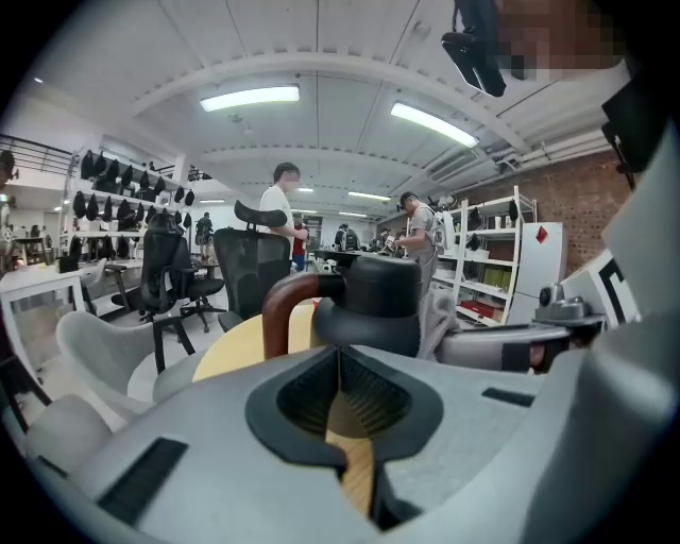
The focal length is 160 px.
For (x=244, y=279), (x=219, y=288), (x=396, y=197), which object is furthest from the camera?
(x=396, y=197)

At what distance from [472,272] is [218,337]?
12.787 feet

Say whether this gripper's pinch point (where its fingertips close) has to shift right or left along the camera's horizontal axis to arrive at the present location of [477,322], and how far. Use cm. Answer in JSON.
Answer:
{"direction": "right", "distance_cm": 211.9}

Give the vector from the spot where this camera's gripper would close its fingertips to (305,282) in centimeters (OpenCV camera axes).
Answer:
(-3.6, -4.1, 2.2)

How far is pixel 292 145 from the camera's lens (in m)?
2.688

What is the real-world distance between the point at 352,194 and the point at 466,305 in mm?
4140

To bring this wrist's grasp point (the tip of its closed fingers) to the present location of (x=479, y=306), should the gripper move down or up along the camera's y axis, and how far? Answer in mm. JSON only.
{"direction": "down", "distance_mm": 602}

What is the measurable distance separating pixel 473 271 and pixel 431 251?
166.1cm

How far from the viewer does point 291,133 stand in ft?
7.609

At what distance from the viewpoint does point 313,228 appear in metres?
5.171

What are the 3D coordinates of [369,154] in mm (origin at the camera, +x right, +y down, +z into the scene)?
(640, -2369, 2930)

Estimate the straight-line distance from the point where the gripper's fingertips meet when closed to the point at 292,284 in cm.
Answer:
6.3

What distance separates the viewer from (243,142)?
8.072ft

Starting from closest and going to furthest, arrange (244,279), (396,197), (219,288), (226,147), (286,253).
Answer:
1. (244,279)
2. (286,253)
3. (219,288)
4. (226,147)
5. (396,197)

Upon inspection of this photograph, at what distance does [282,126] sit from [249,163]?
163.1 cm

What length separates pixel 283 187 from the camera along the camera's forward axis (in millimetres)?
1397

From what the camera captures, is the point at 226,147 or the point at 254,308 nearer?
the point at 254,308

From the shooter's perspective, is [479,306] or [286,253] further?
[479,306]

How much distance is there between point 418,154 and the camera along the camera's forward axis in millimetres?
2610

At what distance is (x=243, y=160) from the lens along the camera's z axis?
3055 mm

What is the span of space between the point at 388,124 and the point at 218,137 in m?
3.097

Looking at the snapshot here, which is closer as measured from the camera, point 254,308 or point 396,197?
point 254,308

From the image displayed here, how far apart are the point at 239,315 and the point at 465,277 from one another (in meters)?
3.396

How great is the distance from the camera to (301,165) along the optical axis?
3.505m

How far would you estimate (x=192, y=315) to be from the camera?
1.576 metres

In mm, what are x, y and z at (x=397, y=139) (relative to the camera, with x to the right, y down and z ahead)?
(1041, -2249, 2287)

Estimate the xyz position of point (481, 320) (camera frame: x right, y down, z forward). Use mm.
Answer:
(2136, 794, 1859)
